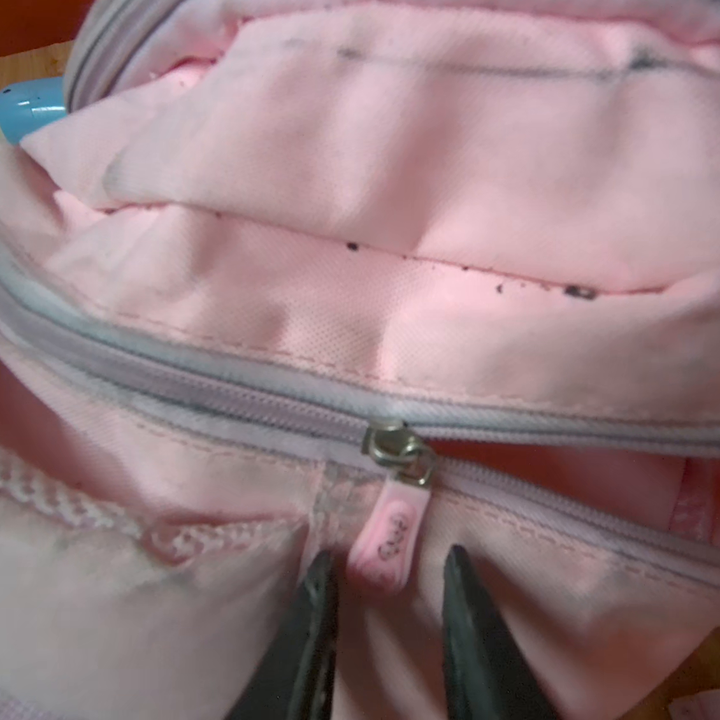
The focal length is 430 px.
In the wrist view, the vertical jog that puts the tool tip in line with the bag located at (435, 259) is 61 mm up.
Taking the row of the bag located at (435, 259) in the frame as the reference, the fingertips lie below it.
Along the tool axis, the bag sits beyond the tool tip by 17 mm.
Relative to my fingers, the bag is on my right.
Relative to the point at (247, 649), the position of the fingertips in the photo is higher.
